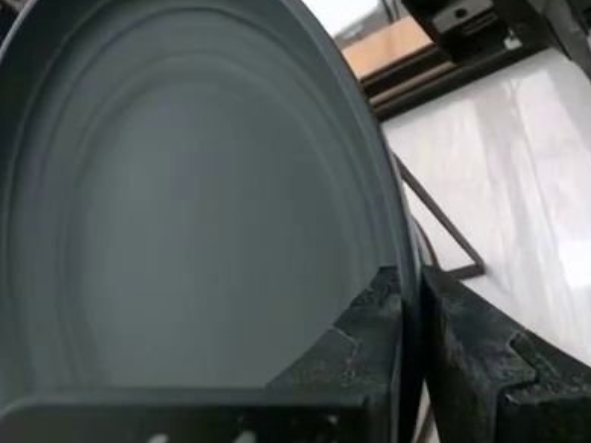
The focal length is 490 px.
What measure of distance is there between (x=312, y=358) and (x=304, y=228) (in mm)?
69

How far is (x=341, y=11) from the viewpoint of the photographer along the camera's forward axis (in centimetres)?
111.2

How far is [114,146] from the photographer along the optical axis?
0.18 meters

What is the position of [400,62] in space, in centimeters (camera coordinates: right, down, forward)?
(11.9, -18.0, 54.2)

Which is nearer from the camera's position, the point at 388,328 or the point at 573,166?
the point at 388,328

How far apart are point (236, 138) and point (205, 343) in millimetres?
63

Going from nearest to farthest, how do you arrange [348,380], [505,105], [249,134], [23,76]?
[348,380]
[249,134]
[23,76]
[505,105]

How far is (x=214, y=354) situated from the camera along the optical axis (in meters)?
0.15

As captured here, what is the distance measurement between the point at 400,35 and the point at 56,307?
1.667 ft

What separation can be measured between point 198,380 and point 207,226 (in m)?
0.05

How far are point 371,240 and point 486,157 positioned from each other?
0.34 m

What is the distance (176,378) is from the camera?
0.533 ft

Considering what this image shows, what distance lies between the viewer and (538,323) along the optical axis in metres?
0.32

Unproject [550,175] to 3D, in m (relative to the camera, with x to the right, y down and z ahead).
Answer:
(0.205, -0.037, 0.370)

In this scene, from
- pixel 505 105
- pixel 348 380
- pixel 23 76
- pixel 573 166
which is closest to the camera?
pixel 348 380

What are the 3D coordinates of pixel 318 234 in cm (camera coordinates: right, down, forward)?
(0.6, 0.3, 13.1)

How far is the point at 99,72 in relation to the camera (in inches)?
6.88

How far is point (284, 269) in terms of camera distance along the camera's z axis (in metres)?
0.14

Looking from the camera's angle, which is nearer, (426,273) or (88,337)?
(426,273)

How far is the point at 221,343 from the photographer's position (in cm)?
15.2

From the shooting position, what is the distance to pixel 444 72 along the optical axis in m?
0.49

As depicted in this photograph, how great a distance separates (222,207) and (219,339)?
0.130 feet

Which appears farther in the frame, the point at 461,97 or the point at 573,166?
the point at 461,97
